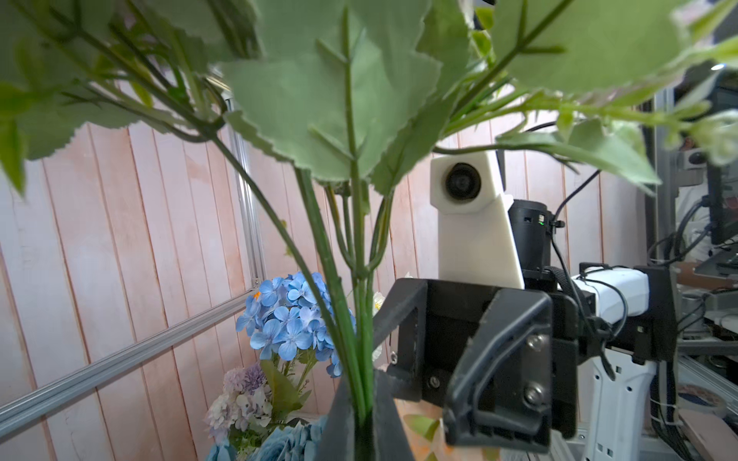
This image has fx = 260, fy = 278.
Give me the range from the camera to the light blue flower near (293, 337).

Close to 341 millimetres.

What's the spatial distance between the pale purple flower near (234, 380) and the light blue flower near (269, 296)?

Around 173 millimetres.

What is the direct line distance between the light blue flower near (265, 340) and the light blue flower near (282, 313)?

Estimated: 37 millimetres.

